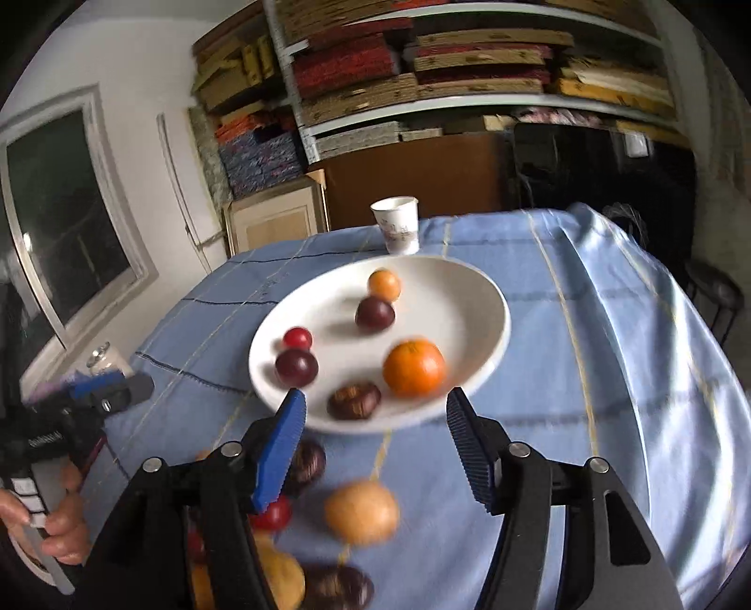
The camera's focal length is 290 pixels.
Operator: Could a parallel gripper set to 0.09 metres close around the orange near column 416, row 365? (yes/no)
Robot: yes
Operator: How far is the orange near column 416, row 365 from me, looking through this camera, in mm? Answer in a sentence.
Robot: Relative to the camera, the orange near column 416, row 365 sits at a depth of 205 millimetres.
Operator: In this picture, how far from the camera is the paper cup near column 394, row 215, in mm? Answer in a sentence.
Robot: The z-distance from the camera to the paper cup near column 394, row 215 is 420 millimetres.
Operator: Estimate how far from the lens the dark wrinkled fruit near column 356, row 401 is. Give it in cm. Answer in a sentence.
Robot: The estimated depth of the dark wrinkled fruit near column 356, row 401 from the camera is 20.2 centimetres.
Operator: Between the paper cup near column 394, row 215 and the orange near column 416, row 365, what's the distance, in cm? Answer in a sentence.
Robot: The paper cup near column 394, row 215 and the orange near column 416, row 365 sit about 28.9 centimetres from each other.
